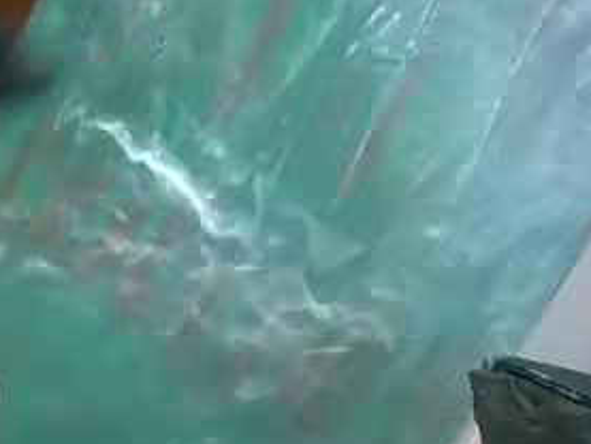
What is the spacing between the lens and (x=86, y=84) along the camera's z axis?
0.795 feet

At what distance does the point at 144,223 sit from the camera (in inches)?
9.22

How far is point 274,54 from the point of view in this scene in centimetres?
23.3

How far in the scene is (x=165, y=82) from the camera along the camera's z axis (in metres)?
0.238

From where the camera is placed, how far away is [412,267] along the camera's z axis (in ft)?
0.757

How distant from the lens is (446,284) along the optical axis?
0.756 feet

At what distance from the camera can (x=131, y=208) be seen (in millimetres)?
235
